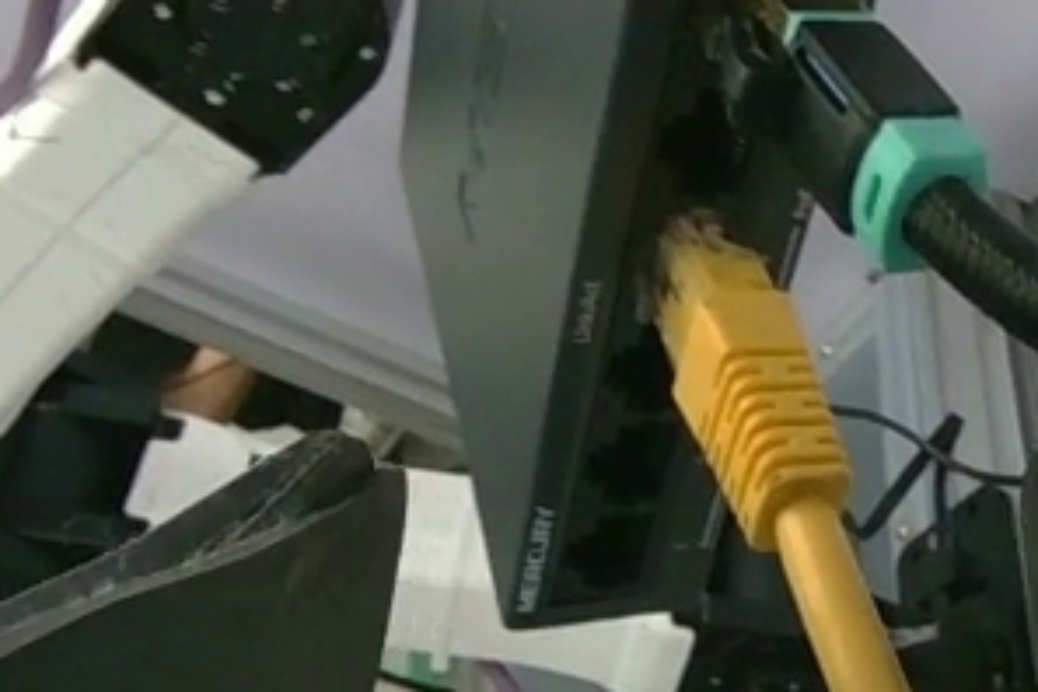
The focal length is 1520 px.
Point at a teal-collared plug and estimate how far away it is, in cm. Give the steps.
Pixel: (844, 96)
Opposite edges: (790, 150), (907, 46)
Span in the image = √((907 − 790)² + (150 − 46)²) = 157 px
Physical span ≈ 1.2 cm
Depth = focal length × physical span ÷ span in the image = 1520 × 1.2 ÷ 157 = 11.6 cm
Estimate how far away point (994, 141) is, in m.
0.779
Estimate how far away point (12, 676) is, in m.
0.083
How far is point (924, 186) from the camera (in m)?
0.111
